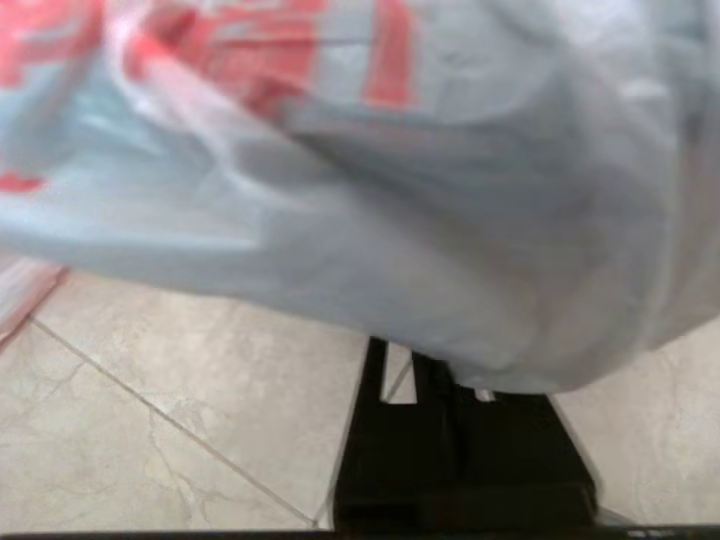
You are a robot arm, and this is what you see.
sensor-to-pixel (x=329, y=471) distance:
11.6 in.
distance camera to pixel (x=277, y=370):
12.4 in.
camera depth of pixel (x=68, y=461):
12.7 in.
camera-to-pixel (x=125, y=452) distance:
12.5 in.
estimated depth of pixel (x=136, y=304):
13.4 in.
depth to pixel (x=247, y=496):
11.8 in.
